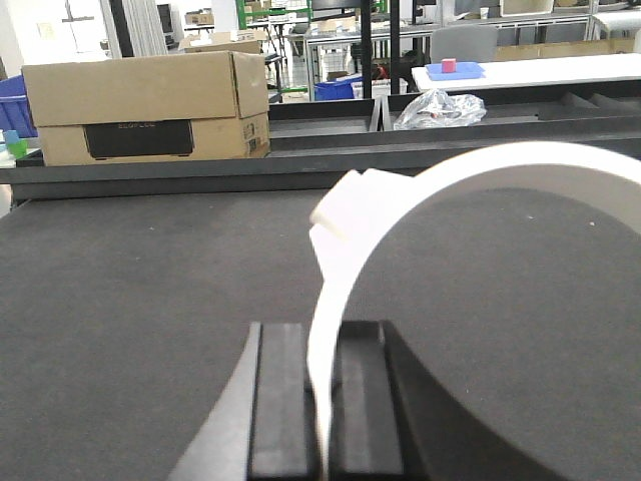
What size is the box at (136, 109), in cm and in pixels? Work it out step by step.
Actual span ≈ 49.1 cm
Opposite edges: (33, 115), (266, 102)
Span in pixels = sqrt((266 - 33)^2 + (115 - 102)^2) = 233 px
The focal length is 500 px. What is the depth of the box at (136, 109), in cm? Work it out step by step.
Depth = focal length * actual span / span in pixels = 500 * 49.1 / 233 = 105.4 cm
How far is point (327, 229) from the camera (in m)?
0.15
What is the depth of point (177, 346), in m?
0.61
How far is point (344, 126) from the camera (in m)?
1.70
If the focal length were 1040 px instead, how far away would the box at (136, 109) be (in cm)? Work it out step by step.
Depth = focal length * actual span / span in pixels = 1040 * 49.1 / 233 = 219.2 cm
